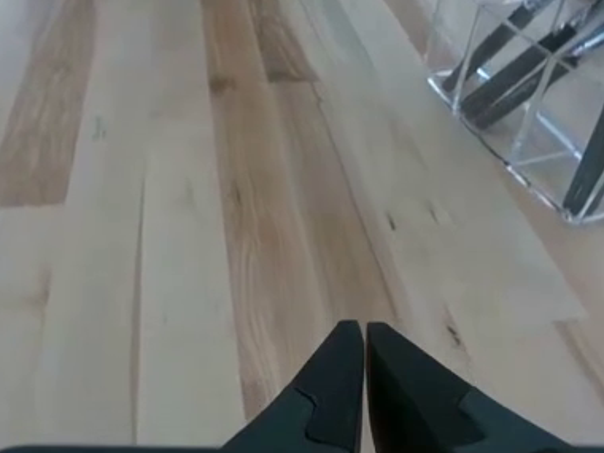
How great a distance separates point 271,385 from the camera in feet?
0.721

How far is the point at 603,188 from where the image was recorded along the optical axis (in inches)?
11.57

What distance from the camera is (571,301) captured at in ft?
0.849

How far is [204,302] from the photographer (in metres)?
0.249

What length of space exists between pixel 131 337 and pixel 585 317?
0.220 meters

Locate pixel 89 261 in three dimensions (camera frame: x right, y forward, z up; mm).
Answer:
(-107, 263, -18)

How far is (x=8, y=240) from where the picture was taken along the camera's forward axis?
27.0 centimetres

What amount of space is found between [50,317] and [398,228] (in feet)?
0.600

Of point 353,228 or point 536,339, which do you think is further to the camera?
point 353,228

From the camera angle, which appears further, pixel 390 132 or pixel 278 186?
pixel 390 132

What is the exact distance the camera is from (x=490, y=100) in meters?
0.359

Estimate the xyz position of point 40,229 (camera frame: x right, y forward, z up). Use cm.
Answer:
(-13.9, 27.7, -0.2)

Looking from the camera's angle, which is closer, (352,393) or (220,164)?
(352,393)

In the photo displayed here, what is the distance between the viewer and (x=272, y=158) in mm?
329

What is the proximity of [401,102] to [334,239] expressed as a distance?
150mm

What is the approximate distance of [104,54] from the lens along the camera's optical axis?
40.9 cm

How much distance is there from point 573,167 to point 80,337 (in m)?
0.308

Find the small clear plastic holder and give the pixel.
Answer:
(550, 96)
